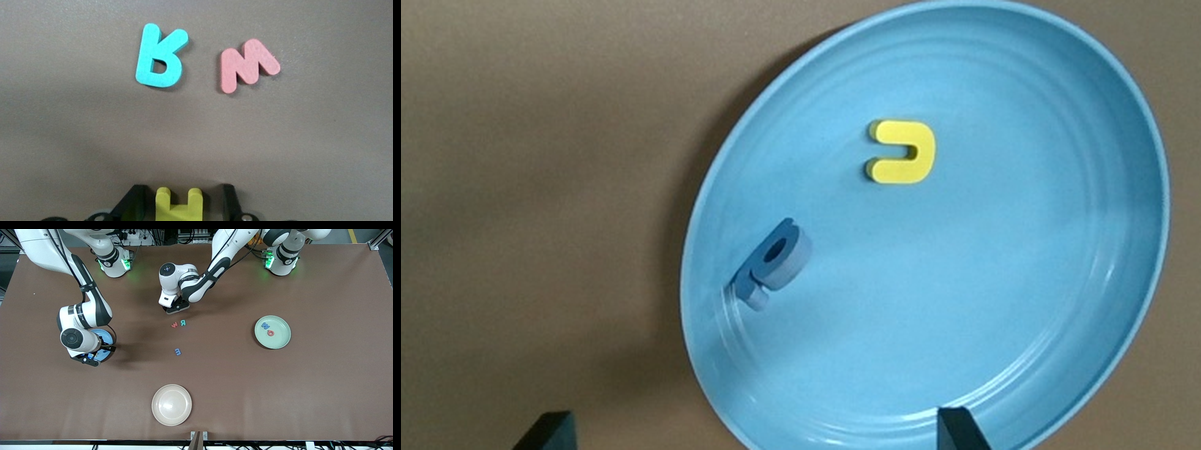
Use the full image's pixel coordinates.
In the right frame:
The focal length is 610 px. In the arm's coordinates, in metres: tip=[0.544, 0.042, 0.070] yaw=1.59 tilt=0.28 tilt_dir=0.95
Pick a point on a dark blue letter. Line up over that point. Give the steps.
Dark blue letter: at (772, 265)
Going straight down, the gripper lands at: (729, 313)
Gap right in the image ≈ 0.014 m
Gap up in the image ≈ 0.021 m
Image right, in the arm's axes = (cos(yaw), sin(yaw)) = (cos(1.59), sin(1.59)) = (-0.019, 1.000)
Image up, in the arm's axes = (-sin(yaw), cos(yaw)) = (-1.000, -0.019)
Move = gap right × image right + gap up × image up = 0.014 × (-0.019, 1.000) + 0.021 × (-1.000, -0.019) = (-0.021, 0.014) m
Goal = tip + move = (0.544, 0.042) + (-0.021, 0.014) = (0.523, 0.056) m
Length of the move = √((-0.021)² + 0.014²) = 0.025 m
Already lined up (within 0.02 m)? 0.025 ≥ 0.02, so no
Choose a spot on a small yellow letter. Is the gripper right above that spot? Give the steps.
Small yellow letter: at (923, 152)
Going straight down, the gripper lands at: (729, 313)
Gap right in the image ≈ 0.075 m
Gap up in the image ≈ 0.055 m
Image right, in the arm's axes = (cos(yaw), sin(yaw)) = (cos(1.59), sin(1.59)) = (-0.019, 1.000)
Image up, in the arm's axes = (-sin(yaw), cos(yaw)) = (-1.000, -0.019)
Move = gap right × image right + gap up × image up = 0.075 × (-0.019, 1.000) + 0.055 × (-1.000, -0.019) = (-0.056, 0.074) m
Goal = tip + move = (0.544, 0.042) + (-0.056, 0.074) = (0.488, 0.116) m
Length of the move = √((-0.056)² + 0.074²) = 0.093 m
Lined up (within 0.02 m)? 0.093 ≥ 0.02, so no
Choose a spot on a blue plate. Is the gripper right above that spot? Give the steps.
Blue plate: at (1078, 335)
Going straight down, the gripper lands at: (729, 313)
Gap right in the image ≈ 0.151 m
Gap up in the image ≈ -0.031 m
Image right, in the arm's axes = (cos(yaw), sin(yaw)) = (cos(1.59), sin(1.59)) = (-0.019, 1.000)
Image up, in the arm's axes = (-sin(yaw), cos(yaw)) = (-1.000, -0.019)
Move = gap right × image right + gap up × image up = 0.151 × (-0.019, 1.000) + (-0.031) × (-1.000, -0.019) = (0.028, 0.152) m
Goal = tip + move = (0.544, 0.042) + (0.028, 0.152) = (0.572, 0.194) m
Length of the move = √(0.028² + 0.152²) = 0.155 m
Lined up (within 0.02 m)? 0.155 ≥ 0.02, so no
